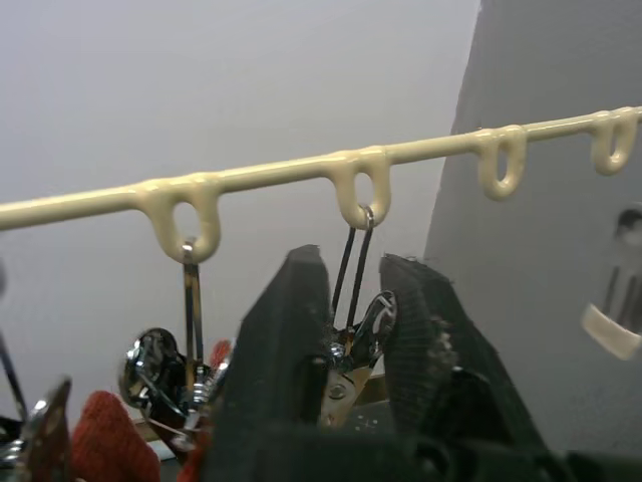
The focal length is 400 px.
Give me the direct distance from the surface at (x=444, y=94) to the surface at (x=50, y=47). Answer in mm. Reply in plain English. As the crow flies, the surface at (x=444, y=94) to the surface at (x=50, y=47) is 700 mm.
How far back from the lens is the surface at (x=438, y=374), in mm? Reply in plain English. Seen from the camera, the surface at (x=438, y=374) lies at a depth of 67 mm.
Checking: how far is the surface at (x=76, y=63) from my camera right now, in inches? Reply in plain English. The range from the camera to the surface at (x=76, y=63) is 23.6 in.
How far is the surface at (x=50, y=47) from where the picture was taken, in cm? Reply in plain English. The surface at (x=50, y=47) sits 57.2 cm from the camera.
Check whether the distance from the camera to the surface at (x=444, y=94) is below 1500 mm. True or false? true
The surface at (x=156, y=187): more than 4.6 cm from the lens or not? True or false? true
